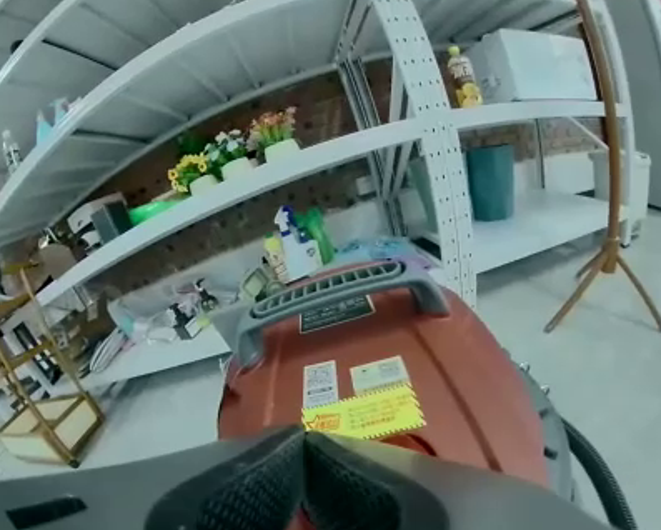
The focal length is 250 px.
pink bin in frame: no
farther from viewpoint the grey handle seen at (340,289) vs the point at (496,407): the grey handle seen at (340,289)
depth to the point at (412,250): 833 mm
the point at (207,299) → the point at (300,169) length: 515 mm
